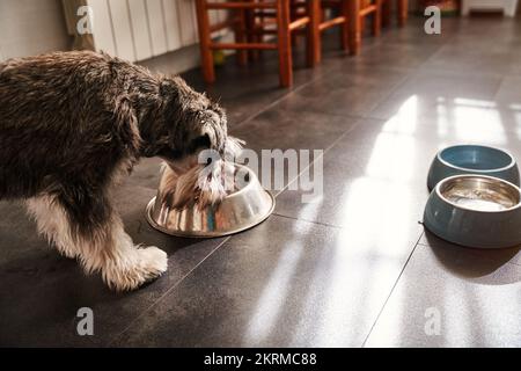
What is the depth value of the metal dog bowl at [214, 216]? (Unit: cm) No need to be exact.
156cm.
